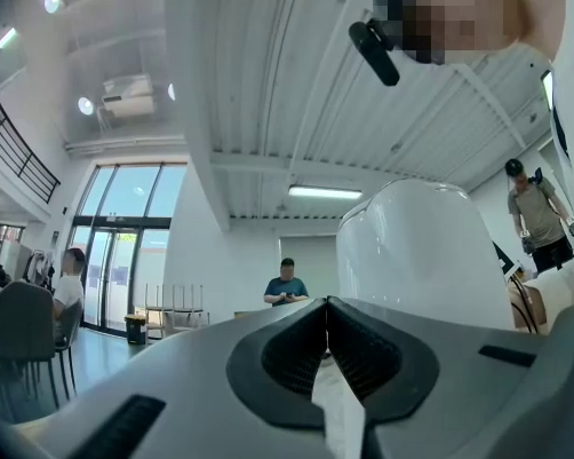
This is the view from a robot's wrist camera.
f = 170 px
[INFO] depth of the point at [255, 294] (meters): 3.50
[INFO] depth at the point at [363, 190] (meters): 3.20
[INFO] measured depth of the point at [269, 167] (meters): 2.18
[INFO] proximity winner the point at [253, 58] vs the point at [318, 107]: point at [253, 58]
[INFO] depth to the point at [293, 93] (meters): 1.44
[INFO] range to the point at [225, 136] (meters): 1.93
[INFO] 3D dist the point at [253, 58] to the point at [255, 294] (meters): 3.68
